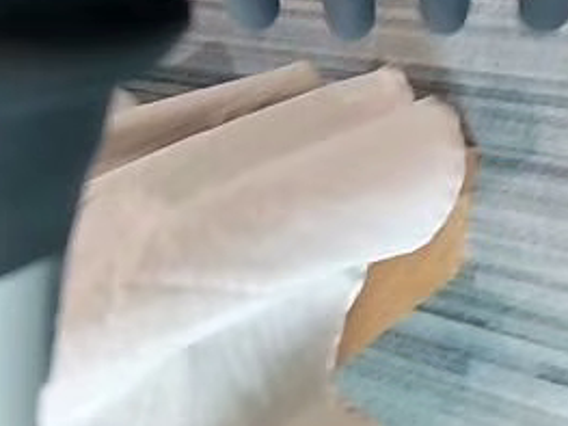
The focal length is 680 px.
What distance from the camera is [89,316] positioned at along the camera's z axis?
29.0 centimetres

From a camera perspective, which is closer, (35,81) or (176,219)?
(35,81)

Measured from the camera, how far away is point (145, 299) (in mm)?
304

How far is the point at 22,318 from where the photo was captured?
0.304ft

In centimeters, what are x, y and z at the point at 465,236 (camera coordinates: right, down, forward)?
(18.8, 2.5, 69.6)

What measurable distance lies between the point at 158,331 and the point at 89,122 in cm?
23.9

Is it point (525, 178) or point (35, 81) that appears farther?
point (525, 178)

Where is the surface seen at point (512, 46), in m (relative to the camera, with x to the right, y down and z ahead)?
(0.219, -0.159, 0.621)

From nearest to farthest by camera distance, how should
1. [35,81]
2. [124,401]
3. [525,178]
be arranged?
[35,81]
[124,401]
[525,178]

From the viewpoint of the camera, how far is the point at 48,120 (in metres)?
0.069

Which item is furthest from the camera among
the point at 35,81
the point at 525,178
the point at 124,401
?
the point at 525,178

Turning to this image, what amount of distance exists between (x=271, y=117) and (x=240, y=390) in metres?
0.156

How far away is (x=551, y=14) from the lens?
0.156 m

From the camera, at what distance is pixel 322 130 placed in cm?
41.4

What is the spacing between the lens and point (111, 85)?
6.9 cm

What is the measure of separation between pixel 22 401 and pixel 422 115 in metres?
0.376

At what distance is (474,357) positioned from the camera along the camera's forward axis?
0.741 metres

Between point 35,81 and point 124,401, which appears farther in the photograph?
point 124,401

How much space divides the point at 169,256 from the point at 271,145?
3.98 inches

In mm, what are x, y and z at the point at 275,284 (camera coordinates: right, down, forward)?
(-4, 35, 350)

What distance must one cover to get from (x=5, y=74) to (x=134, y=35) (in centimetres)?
1.2

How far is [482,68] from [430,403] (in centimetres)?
38.5

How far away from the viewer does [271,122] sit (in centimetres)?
40.9
